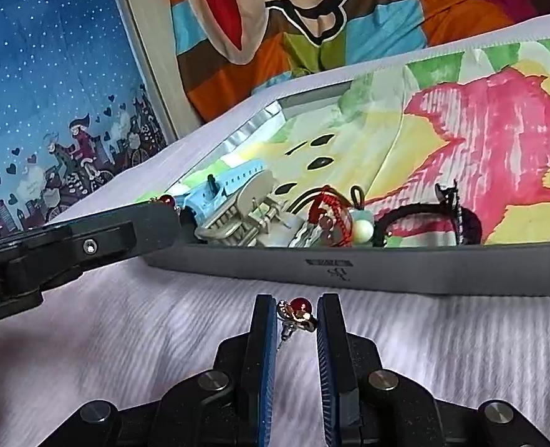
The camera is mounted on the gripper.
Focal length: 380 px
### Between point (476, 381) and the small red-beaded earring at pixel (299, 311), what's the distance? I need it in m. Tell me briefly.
I get 0.066 meters.

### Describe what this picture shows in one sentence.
Black gripper fingers hold a small shiny piece with a red bead above a pale cloth, in front of a colourful tray holding hair clips and other small accessories.

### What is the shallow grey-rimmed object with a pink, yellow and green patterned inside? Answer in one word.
Tray

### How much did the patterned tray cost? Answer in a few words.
Can't tell from the photo.

